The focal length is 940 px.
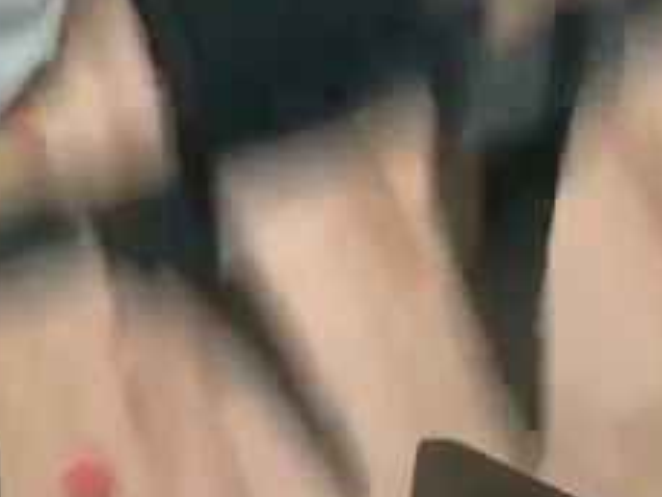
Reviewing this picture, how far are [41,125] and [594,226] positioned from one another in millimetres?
351

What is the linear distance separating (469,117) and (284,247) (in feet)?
1.14

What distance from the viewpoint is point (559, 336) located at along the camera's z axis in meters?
0.51

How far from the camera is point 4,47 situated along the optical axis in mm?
629

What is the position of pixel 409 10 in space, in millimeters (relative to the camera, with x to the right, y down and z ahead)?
(12, -40, 168)

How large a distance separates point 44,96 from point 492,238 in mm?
489

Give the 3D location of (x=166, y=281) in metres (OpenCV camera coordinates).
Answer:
(-0.036, 0.007, 0.200)

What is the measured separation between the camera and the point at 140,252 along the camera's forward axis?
0.655 ft

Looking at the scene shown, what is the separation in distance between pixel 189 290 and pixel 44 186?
43.6cm

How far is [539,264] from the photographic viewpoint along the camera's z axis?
226 millimetres

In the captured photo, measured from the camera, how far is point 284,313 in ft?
1.77

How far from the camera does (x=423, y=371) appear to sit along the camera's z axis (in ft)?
1.68

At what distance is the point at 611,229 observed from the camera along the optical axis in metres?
0.53

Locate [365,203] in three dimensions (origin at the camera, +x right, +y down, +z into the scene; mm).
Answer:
(17, -25, 557)

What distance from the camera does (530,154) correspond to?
0.688 ft

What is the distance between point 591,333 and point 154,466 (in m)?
0.24

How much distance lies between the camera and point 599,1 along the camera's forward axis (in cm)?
20.4

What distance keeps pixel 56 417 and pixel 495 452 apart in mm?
247
